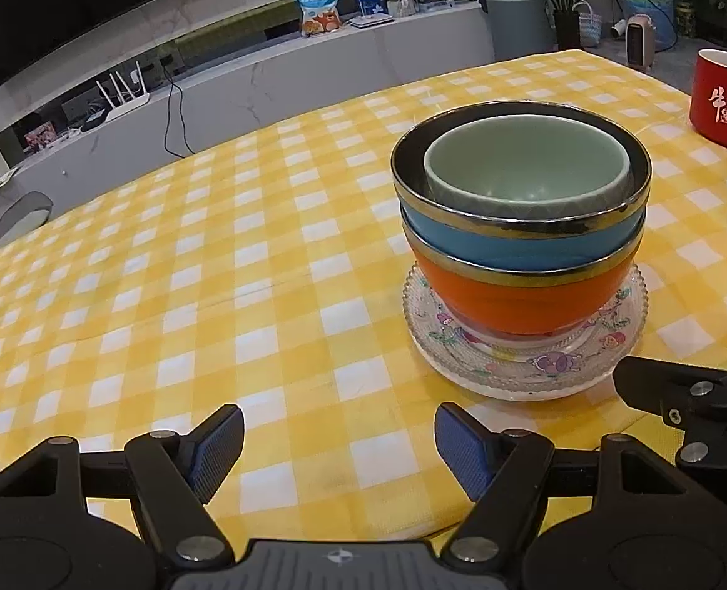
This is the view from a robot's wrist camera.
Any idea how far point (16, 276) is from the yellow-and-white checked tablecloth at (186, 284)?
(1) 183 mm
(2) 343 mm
(2) 343 mm

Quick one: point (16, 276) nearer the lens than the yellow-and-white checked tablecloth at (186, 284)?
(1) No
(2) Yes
(1) No

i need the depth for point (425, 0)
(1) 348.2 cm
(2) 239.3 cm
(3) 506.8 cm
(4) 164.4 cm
(4) 164.4 cm

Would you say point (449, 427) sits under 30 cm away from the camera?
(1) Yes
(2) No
(1) Yes

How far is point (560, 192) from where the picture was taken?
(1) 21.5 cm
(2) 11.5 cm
(1) 21.5 cm

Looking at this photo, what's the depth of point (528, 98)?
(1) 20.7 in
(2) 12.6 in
(1) 20.7 in

